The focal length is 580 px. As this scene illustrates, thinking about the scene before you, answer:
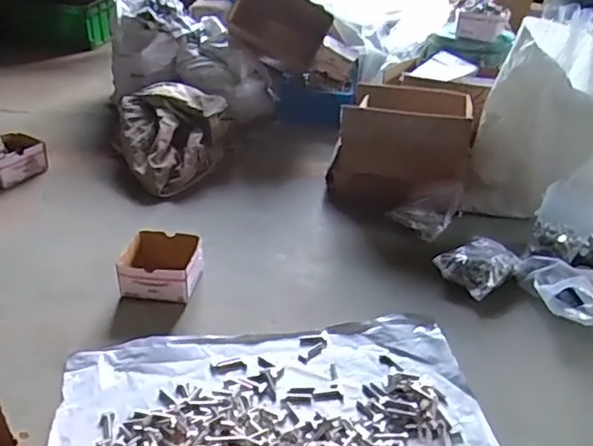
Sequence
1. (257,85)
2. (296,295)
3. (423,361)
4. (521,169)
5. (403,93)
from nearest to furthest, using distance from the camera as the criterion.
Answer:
(423,361)
(296,295)
(521,169)
(403,93)
(257,85)

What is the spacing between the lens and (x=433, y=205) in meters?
1.544

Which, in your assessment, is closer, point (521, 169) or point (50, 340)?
point (50, 340)

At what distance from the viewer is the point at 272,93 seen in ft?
6.792

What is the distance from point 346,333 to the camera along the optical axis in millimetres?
1163

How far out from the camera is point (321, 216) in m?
1.567

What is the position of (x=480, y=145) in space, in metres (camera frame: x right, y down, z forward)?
(0.509, -0.215, 1.590)

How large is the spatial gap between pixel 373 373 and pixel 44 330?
0.670 m

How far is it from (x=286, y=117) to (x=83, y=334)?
1.169m

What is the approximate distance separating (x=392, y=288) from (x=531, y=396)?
37.1cm

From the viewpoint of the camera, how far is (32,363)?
1118mm

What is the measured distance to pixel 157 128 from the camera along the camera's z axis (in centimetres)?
169.1

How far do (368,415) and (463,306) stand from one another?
0.410m

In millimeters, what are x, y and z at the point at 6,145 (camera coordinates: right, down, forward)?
(-867, -232, 1719)

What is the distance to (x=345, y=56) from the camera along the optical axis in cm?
207.7

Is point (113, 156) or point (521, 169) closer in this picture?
point (521, 169)

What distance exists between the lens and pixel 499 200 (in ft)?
5.169

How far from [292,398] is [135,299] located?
43.1 cm

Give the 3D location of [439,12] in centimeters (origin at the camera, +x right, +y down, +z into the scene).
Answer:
(53.3, -78.4, 214.8)

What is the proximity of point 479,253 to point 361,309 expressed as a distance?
0.997 feet

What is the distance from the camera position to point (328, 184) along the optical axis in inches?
65.44

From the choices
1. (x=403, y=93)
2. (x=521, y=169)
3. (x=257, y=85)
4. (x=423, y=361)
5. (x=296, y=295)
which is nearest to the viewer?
(x=423, y=361)

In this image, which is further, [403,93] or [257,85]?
[257,85]
